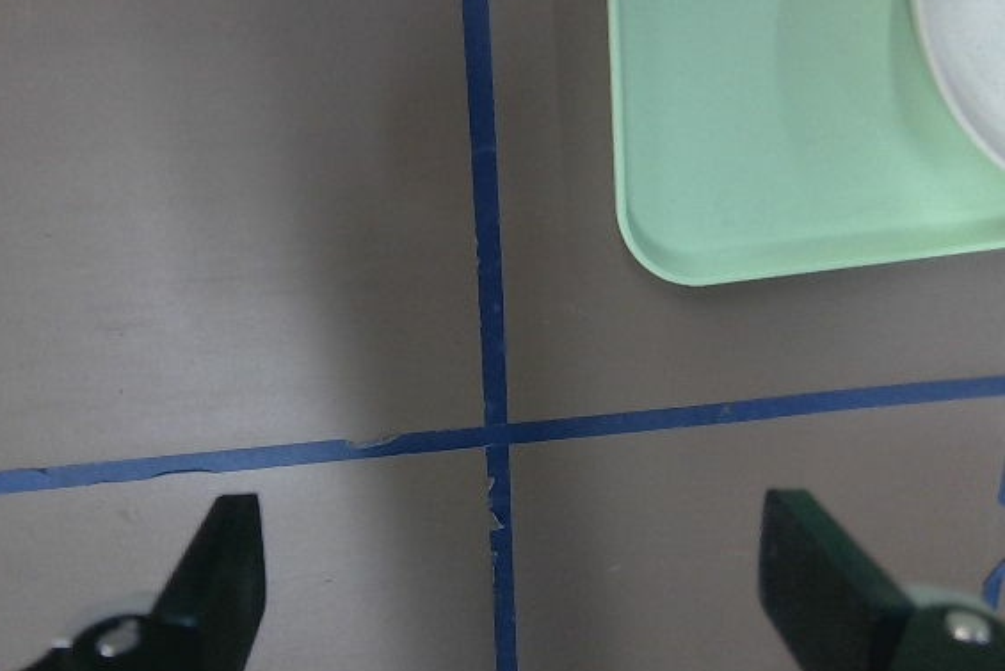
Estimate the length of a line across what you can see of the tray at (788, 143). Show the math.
Real size: about 12.8 cm
Edge pixels: (611, 87), (930, 74)
Size in the image = sqrt((930 - 611)^2 + (87 - 74)^2) = 319 px
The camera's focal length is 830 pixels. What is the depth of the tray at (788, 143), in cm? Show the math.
Depth = focal length * real size / size in the image = 830 * 12.8 / 319 = 33.3 cm
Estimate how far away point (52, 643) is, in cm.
36.9
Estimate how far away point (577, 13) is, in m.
0.31
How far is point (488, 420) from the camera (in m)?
0.35
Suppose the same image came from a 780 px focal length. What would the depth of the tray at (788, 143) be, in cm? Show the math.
Depth = focal length * real size / size in the image = 780 * 12.8 / 319 = 31.3 cm
